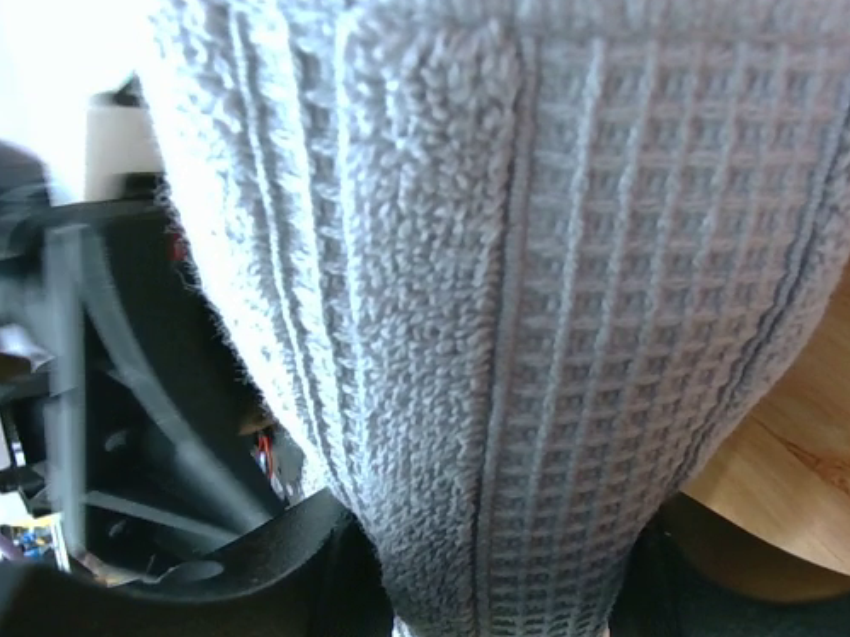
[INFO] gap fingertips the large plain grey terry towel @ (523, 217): 9.3 cm
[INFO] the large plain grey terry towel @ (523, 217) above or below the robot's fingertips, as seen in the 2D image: above
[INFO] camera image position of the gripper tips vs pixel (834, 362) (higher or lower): lower
